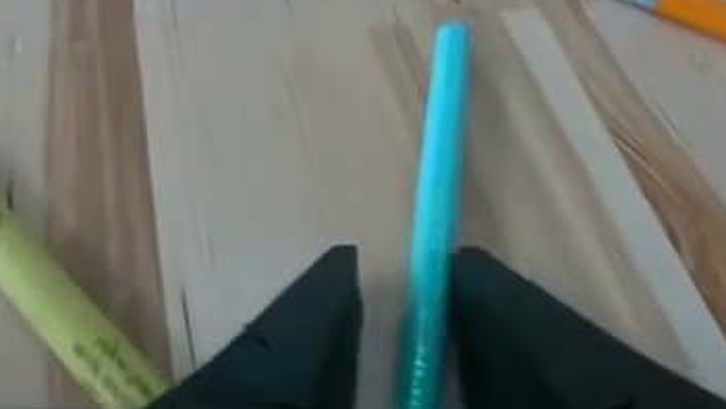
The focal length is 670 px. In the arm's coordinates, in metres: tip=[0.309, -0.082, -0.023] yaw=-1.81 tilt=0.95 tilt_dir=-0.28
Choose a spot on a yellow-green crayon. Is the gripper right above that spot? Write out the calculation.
Yellow-green crayon: pixel (11, 250)
Going straight down, the gripper lands at: (412, 285)
Offset right in the picture ≈ -0.062 m
Offset up in the picture ≈ 0.002 m
Picture right, in the arm's axes = (cos(yaw), sin(yaw)) = (cos(-1.81), sin(-1.81)) = (-0.237, -0.972)
Picture up, in the arm's axes = (-sin(yaw), cos(yaw)) = (0.972, -0.237)
Move = offset right × picture right + offset up × picture up = -0.062 × (-0.237, -0.972) + 0.002 × (0.972, -0.237) = (0.017, 0.060) m
Target = tip + move = (0.309, -0.082) + (0.017, 0.060) = (0.326, -0.022) m
Distance to move = √(0.017² + 0.060²) = 0.062 m
Lined up (within 0.02 m)? 0.062 ≥ 0.02, so no
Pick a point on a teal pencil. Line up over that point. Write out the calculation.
Teal pencil: pixel (432, 183)
Going straight down, the gripper lands at: (412, 285)
Offset right in the picture ≈ 0.004 m
Offset up in the picture ≈ 0.016 m
Picture right, in the arm's axes = (cos(yaw), sin(yaw)) = (cos(-1.81), sin(-1.81)) = (-0.237, -0.972)
Picture up, in the arm's axes = (-sin(yaw), cos(yaw)) = (0.972, -0.237)
Move = offset right × picture right + offset up × picture up = 0.004 × (-0.237, -0.972) + 0.016 × (0.972, -0.237) = (0.015, -0.008) m
Target = tip + move = (0.309, -0.082) + (0.015, -0.008) = (0.324, -0.090) m
Distance to move = √(0.015² + (-0.008)²) = 0.017 m
Already lined up (within 0.02 m)? 0.017 < 0.02, so yes
